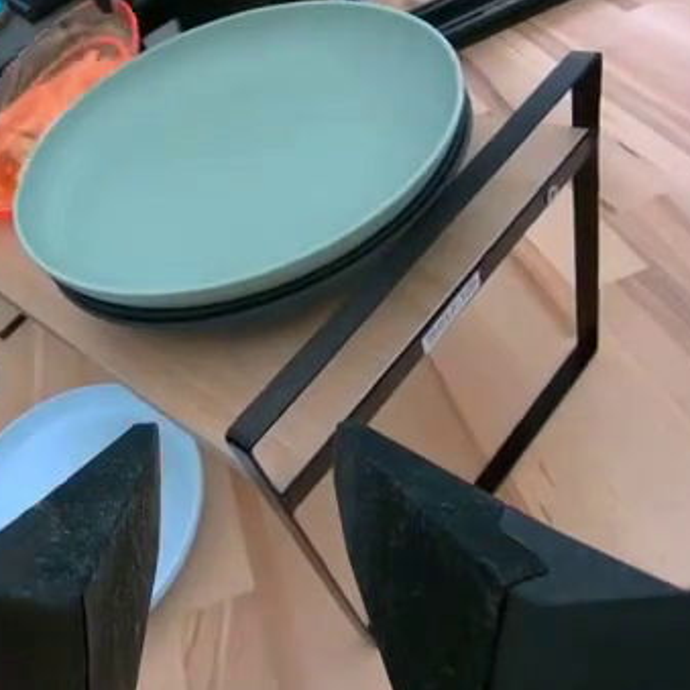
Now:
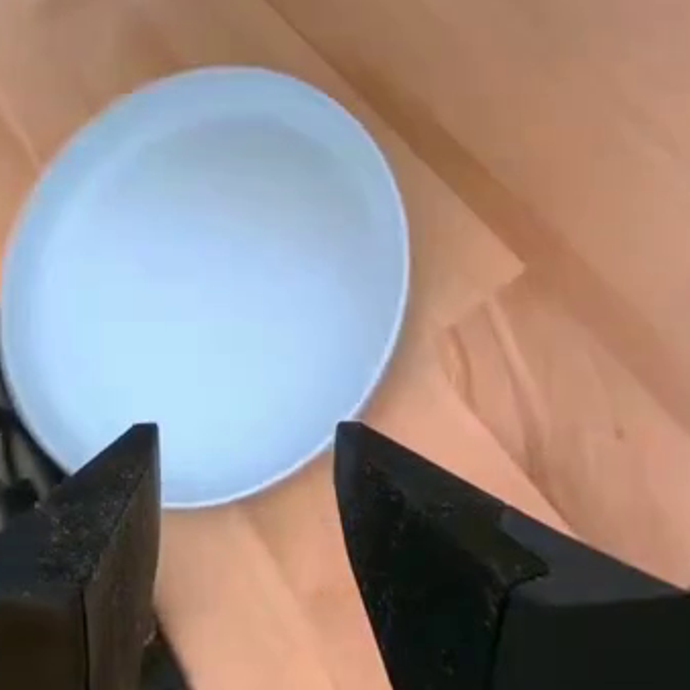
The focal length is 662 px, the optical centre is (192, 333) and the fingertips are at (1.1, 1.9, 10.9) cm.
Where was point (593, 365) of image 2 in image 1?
[260, 667]
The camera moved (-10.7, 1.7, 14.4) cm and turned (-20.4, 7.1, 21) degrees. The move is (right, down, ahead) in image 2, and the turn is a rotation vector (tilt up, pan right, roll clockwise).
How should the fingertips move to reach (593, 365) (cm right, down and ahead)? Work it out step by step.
Same point in image 1: (260, 667)
Lens distortion: small
Without the rotation = (260, 667) rotated by (20.4, -7.1, -21) degrees = (239, 383)
Shift in x = 239 - 593 = -354 px
Pixels from centre = 239 - 192 = 47 px
Depth = (focal length · move right - pixels from centre · move ahead) / shift = (662 · (-10.7) - 47 · 14.4) / (-354) = (-7083.4 - 676.8) / (-354) = -7760.2 / (-354) = 21.9 cm
Right of the camera = (x - centre x) · depth / focal length = (593 - 192) · 21.9 / 662 = 13.3 cm
Down from the camera = (y - centre y) · depth / focal length = (365 - 333) · 21.9 / 662 = 1.1 cm
From the fingertips = (right, down, depth) - fingertips = (13.3, 1.1, 21.9) - (1.1, 1.9, 10.9) = (12.2, -0.8, 11.0) cm
Between the fingers? no
